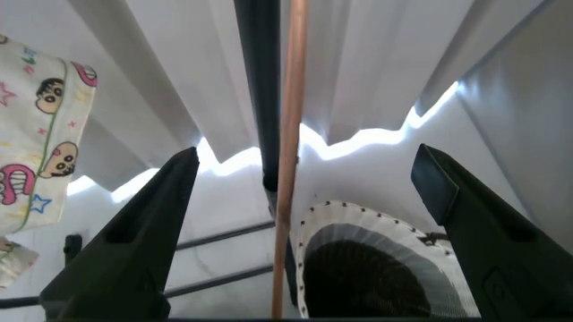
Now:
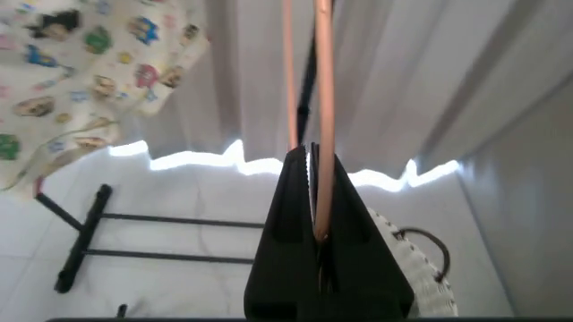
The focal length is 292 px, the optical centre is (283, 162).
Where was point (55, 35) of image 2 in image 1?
out of view
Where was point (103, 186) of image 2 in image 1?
[69, 238]
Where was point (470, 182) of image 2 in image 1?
[475, 102]
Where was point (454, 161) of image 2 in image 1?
[454, 83]
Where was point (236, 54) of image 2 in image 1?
[155, 51]
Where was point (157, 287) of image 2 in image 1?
out of view
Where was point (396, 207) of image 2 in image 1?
[399, 158]
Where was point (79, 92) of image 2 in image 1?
out of view
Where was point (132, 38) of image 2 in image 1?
out of view
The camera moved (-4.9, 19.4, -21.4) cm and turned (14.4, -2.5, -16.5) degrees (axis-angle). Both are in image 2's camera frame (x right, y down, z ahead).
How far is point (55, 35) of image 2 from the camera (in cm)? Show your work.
Same point in image 1: out of view, so can't triangulate
Depth ≈ 42.4 cm
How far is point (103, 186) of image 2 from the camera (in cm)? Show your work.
Same point in image 1: (69, 238)
Lens distortion: small
Without the rotation = (69, 238) rotated by (-14.4, 2.5, 16.5) degrees = (50, 250)
Parallax in y = 250 - 186 = 64 px
Pixels from centre = 250 - 162 = 88 px
Depth = (focal length · move down - pixels from centre · move ahead) / parallax = (292 · 19.4 - 88 · (-21.4)) / 64 = (5664.8 - (-1883.2)) / 64 = 7548 / 64 = 117.9 cm
